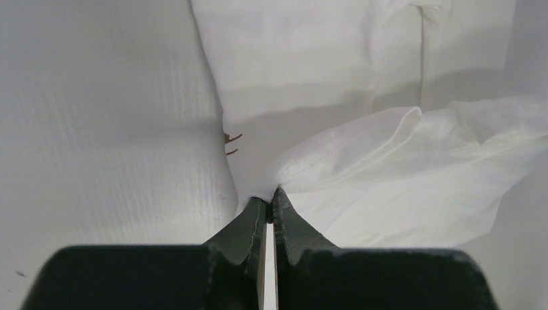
What is the Euclidean distance between the surface at column 369, row 71 and the surface at column 386, row 189?
=> Approximately 9.5cm
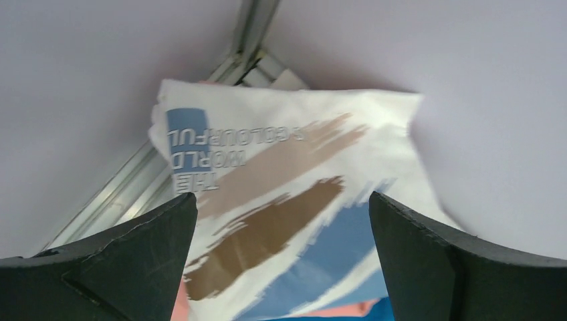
What is the Euclidean distance between the surface at column 495, row 29 and the surface at column 256, row 185?
=> Approximately 22.0cm
